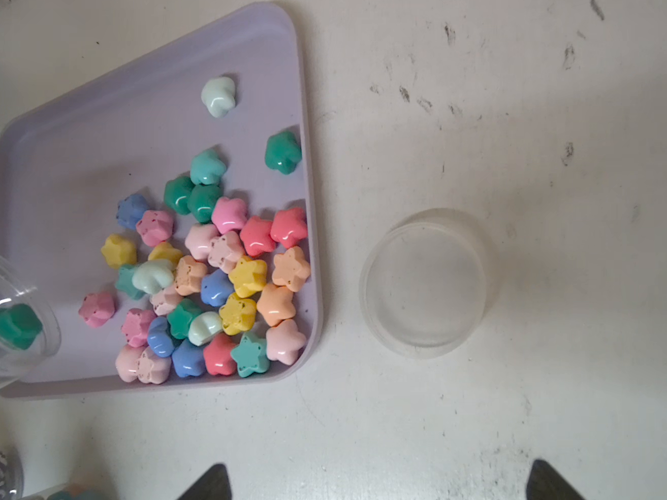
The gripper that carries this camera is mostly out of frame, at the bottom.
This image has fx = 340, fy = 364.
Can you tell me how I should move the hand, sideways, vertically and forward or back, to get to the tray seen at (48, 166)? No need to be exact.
Left by 284 mm, then up by 45 mm, then forward by 246 mm
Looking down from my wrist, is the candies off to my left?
Yes
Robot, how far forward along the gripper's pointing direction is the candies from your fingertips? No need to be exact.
131 mm
